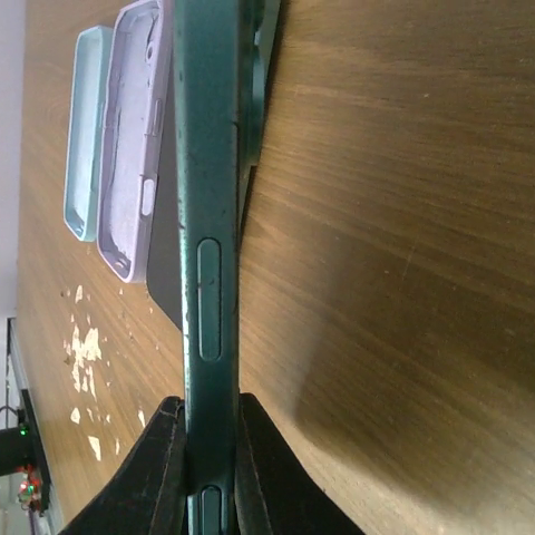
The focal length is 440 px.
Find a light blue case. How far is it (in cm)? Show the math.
Location: (93, 45)
Edge pixels: (77, 238), (94, 27)
Size in pixels = sqrt((94 - 77)^2 + (238 - 27)^2) = 212 px
Physical size ≈ 15.5 cm
Distance = focal length * physical size / size in pixels = 440 * 15.5 / 212 = 32.2 cm
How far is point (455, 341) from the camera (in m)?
0.100
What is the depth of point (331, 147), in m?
0.131
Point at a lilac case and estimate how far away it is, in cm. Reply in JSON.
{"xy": [140, 60], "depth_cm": 24.8}
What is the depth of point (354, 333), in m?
0.125
